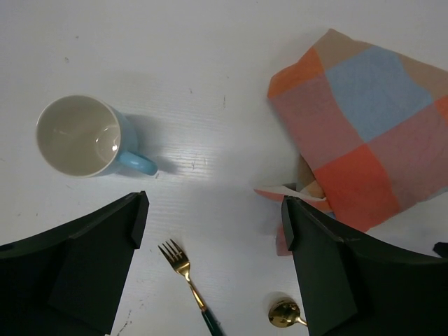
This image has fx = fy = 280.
The TCP must translate sideways to align with the blue mug at (84, 136), by 16.1 cm left.
The gripper's remaining advance to be level with the blue mug at (84, 136) is 15.4 cm.
